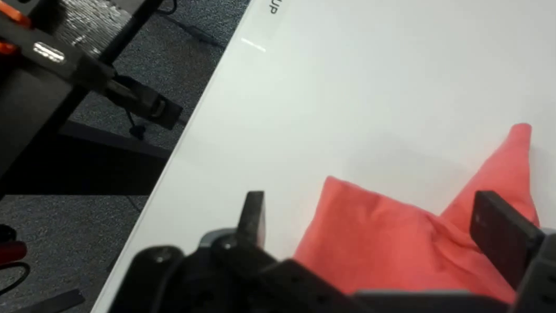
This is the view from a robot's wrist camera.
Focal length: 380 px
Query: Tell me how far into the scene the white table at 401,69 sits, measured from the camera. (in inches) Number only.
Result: 9.4
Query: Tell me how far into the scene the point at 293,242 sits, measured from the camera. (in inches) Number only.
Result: 9.3
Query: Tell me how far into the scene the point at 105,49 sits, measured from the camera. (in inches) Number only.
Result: 9.9
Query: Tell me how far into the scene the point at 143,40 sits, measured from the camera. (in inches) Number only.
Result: 41.3
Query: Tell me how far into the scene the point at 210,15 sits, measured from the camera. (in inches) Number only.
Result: 40.3
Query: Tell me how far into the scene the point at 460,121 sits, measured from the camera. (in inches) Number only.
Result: 9.2
